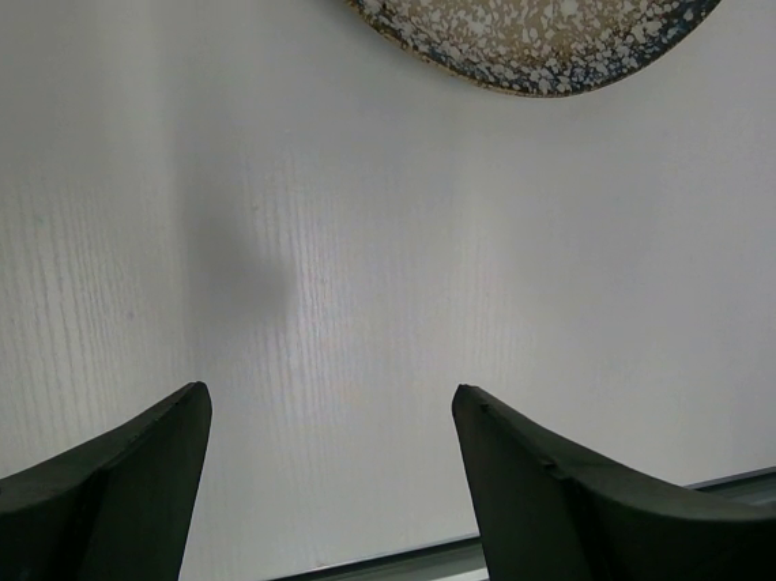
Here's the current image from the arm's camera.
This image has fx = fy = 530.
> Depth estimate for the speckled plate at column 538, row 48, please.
~9.9 inches
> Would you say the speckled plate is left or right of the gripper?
Right
